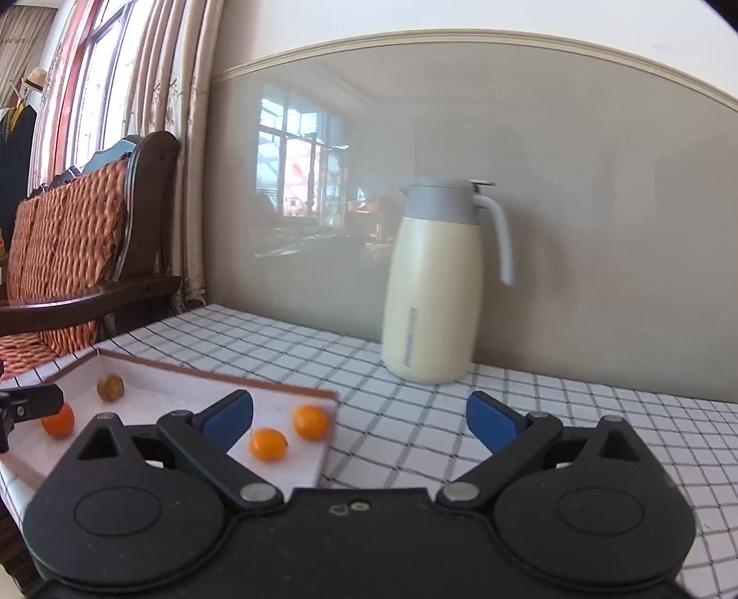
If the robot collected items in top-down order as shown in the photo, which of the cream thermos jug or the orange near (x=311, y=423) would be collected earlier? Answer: the cream thermos jug
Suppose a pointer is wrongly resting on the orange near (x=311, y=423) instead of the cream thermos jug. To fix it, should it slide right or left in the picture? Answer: right
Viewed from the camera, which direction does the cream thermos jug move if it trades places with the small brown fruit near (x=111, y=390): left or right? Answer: left
